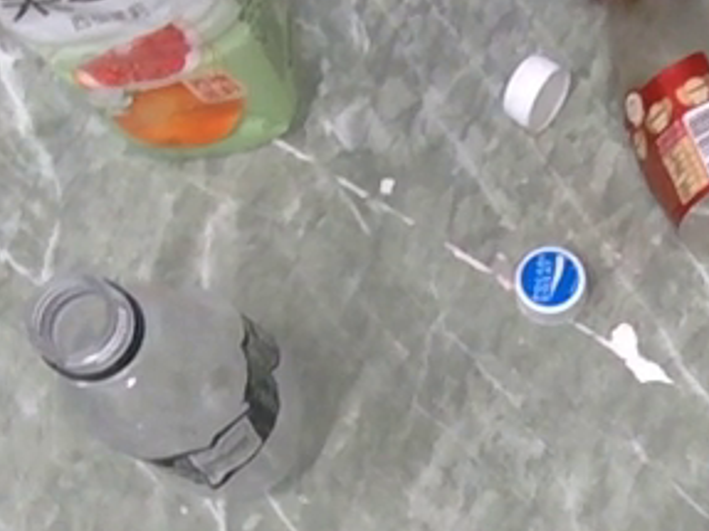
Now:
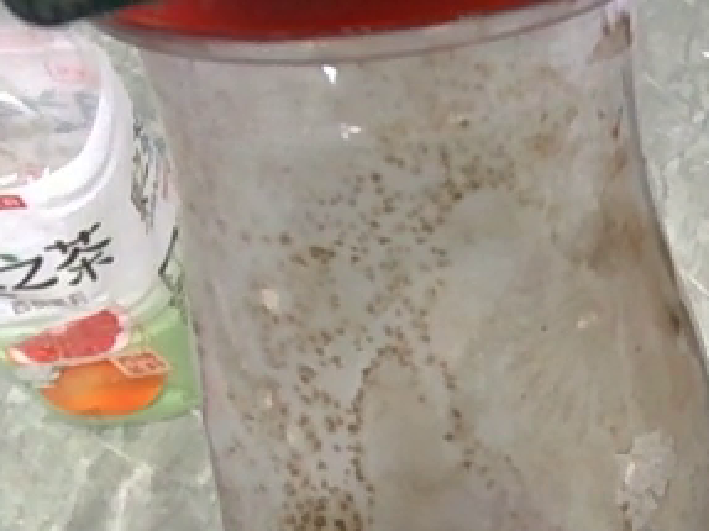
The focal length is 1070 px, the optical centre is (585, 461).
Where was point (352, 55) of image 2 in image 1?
out of view
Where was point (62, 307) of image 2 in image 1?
[124, 21]
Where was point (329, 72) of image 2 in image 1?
out of view
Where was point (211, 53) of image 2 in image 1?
moved
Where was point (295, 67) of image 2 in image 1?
moved
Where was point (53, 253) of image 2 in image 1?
out of view
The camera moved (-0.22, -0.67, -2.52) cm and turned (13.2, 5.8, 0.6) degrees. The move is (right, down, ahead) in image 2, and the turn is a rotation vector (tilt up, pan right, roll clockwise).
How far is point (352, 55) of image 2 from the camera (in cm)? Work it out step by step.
In image 1: out of view, so can't triangulate
Estimated depth ≈ 6.7 cm
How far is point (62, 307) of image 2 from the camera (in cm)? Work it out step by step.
In image 1: (124, 21)
Lens distortion: small
With the camera's turn undone = (124, 21) rotated by (-13.2, -5.8, -0.6) degrees = (21, 280)
Shift in x = 21 − 62 = -41 px
Pixels from centre = 21 − 585 = -564 px
Depth = (focal length × move right − pixels from centre × move ahead) ÷ shift = (1070 × (-0.22) − (-564) × (-2.52)) ÷ (-41) = (-235.4 − 1421.28) ÷ (-41) = -1656.68 ÷ (-41) = 40.4 cm
